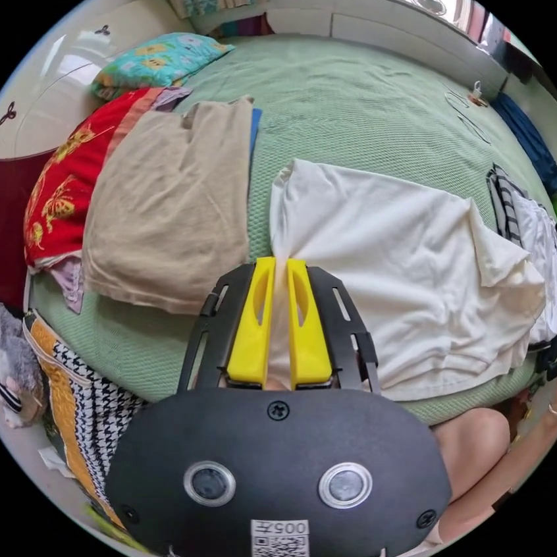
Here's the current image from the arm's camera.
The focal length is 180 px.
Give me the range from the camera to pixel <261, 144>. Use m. 0.31m
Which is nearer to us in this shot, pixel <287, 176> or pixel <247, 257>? Pixel <247, 257>
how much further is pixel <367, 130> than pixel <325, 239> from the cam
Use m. 0.04m
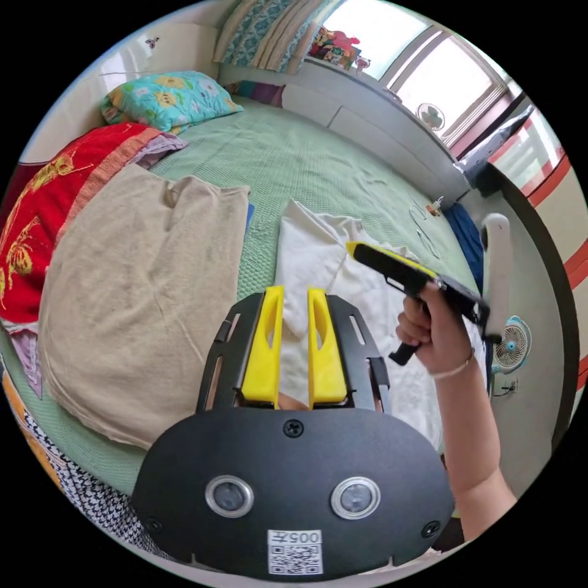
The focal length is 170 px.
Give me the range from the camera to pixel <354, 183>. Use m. 0.60m
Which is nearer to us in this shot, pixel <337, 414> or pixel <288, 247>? Pixel <337, 414>
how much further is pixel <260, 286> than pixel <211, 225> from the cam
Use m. 0.05m
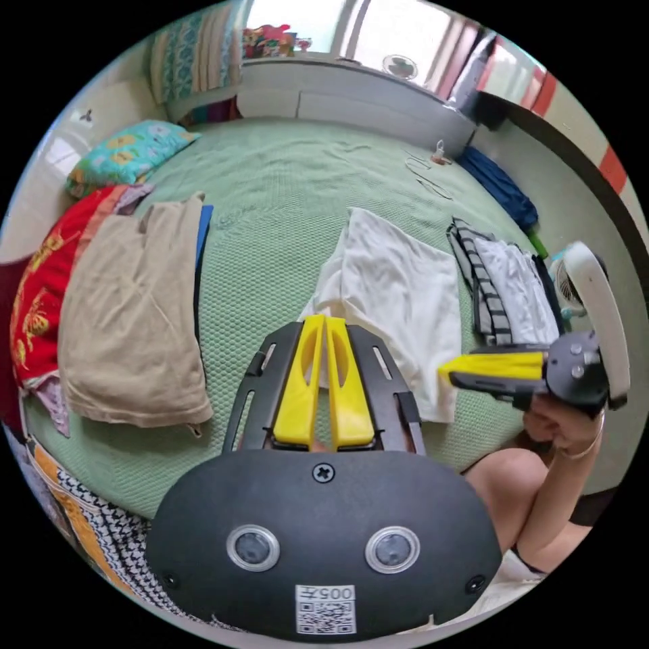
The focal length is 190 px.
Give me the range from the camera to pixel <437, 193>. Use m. 0.59m
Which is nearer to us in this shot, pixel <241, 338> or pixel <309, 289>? Pixel <241, 338>
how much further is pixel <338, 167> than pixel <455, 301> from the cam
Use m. 0.16m
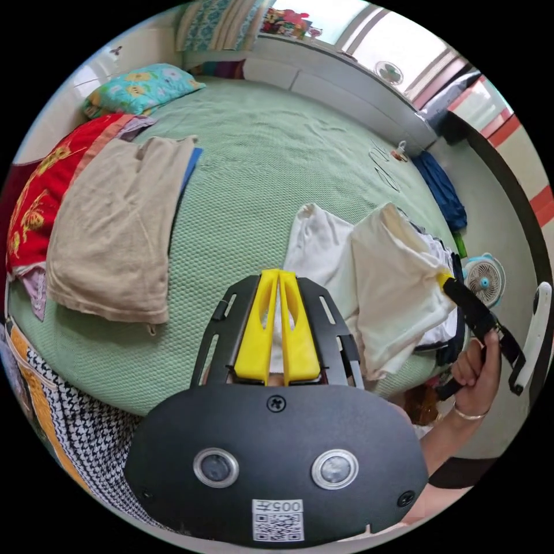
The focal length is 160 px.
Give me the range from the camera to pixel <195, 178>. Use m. 0.31m
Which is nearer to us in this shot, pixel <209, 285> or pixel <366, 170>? Pixel <209, 285>
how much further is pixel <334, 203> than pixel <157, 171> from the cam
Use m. 0.19m
